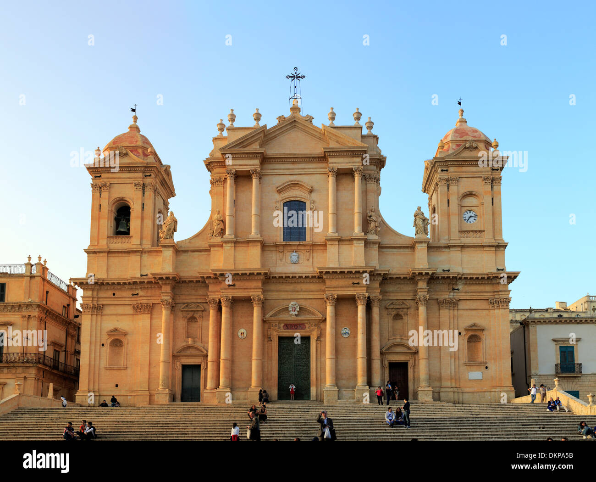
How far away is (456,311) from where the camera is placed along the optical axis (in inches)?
1631

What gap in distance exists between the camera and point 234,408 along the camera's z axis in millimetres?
36656

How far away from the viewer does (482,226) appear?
4247 centimetres

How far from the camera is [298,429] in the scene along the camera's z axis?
3125 cm

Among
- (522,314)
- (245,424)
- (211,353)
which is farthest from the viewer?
(522,314)

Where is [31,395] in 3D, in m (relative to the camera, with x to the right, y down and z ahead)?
(-13.75, 7.93, 41.97)

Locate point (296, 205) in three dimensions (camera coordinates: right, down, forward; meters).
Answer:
(-0.06, -1.84, 42.66)

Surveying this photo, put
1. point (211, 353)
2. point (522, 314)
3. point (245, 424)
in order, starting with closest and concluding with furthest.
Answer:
point (245, 424) → point (211, 353) → point (522, 314)

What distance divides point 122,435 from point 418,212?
758 inches

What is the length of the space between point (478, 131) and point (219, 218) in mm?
14872

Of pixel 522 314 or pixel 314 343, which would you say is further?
pixel 522 314

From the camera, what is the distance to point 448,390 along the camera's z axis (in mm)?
40250

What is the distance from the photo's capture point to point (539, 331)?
47.4 meters

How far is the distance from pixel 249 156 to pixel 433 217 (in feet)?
34.5

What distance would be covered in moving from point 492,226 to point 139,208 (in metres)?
18.7

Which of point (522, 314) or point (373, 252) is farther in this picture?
point (522, 314)

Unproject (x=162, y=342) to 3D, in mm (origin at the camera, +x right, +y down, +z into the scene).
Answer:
(-6815, 5102, 41062)

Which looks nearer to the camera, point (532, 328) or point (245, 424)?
point (245, 424)

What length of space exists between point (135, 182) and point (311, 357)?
1346 centimetres

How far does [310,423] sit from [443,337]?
11407mm

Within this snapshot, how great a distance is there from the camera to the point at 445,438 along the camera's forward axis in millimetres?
29609

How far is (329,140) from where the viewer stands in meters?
42.6

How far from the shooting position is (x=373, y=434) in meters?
30.3
